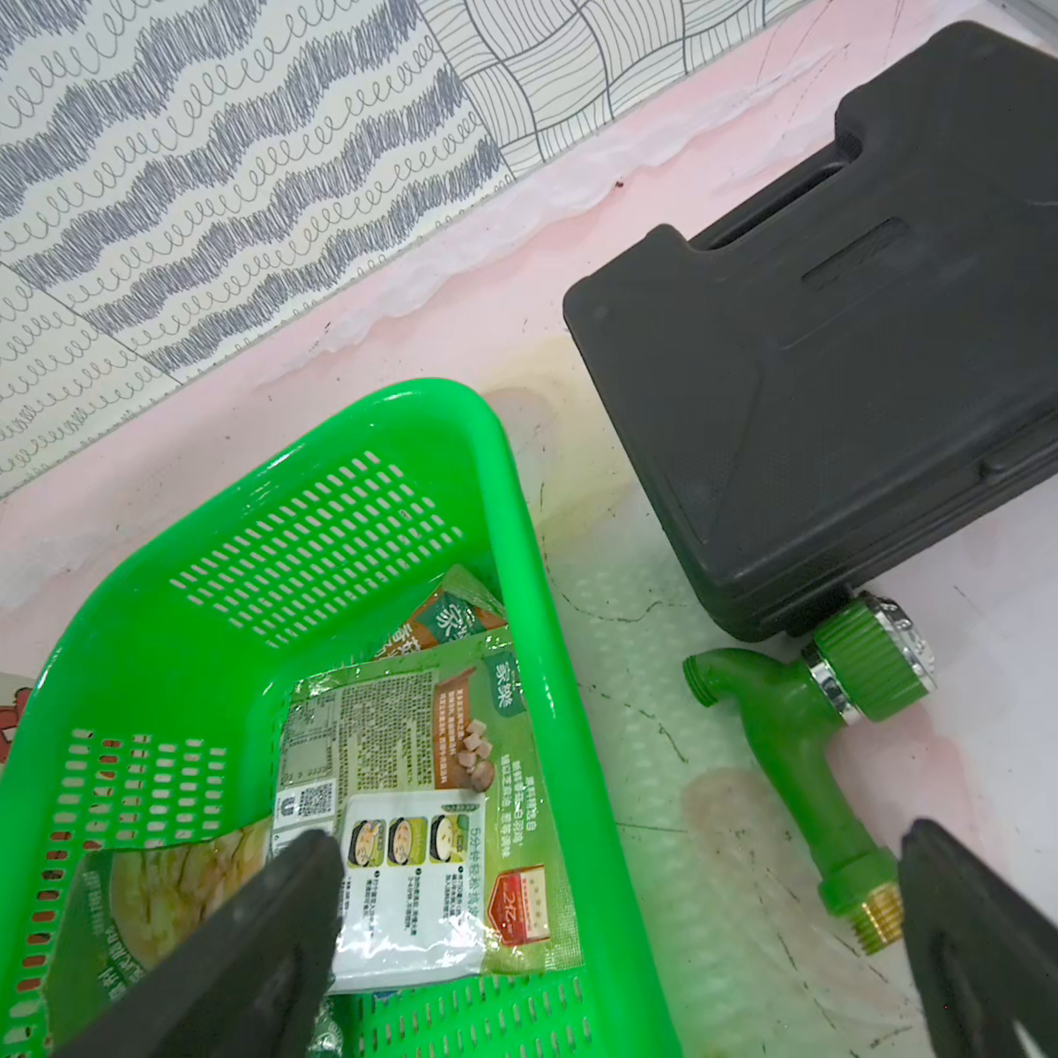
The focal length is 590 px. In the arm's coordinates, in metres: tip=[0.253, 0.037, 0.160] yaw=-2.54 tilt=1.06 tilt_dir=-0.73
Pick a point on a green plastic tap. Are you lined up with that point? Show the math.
Green plastic tap: pixel (808, 732)
Where the gripper would land if lowered vertically: (775, 886)
Offset right in the image ≈ 0.021 m
Offset up in the image ≈ 0.044 m
Image right, in the arm's axes = (cos(yaw), sin(yaw)) = (cos(-2.54), sin(-2.54)) = (-0.824, -0.566)
Image up, in the arm's axes = (-sin(yaw), cos(yaw)) = (0.566, -0.824)
Move = offset right * image right + offset up * image up = 0.021 * (-0.824, -0.566) + 0.044 * (0.566, -0.824) = (0.008, -0.048) m
Target = tip + move = (0.253, 0.037) + (0.008, -0.048) = (0.261, -0.011) m
Length of the move = sqrt(0.008^2 + (-0.048)^2) = 0.049 m
Lined up (within 0.02 m)? 0.049 >= 0.02, so no
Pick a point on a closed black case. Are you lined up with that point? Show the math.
Closed black case: pixel (964, 320)
Where the gripper would land if lowered vertically: (775, 886)
Offset right in the image ≈ 0.098 m
Offset up in the image ≈ 0.158 m
Image right, in the arm's axes = (cos(yaw), sin(yaw)) = (cos(-2.54), sin(-2.54)) = (-0.824, -0.566)
Image up, in the arm's axes = (-sin(yaw), cos(yaw)) = (0.566, -0.824)
Move = offset right * image right + offset up * image up = 0.098 * (-0.824, -0.566) + 0.158 * (0.566, -0.824) = (0.009, -0.186) m
Target = tip + move = (0.253, 0.037) + (0.009, -0.186) = (0.262, -0.149) m
Length of the move = sqrt(0.009^2 + (-0.186)^2) = 0.186 m
Lined up (within 0.02 m)? 0.186 >= 0.02, so no
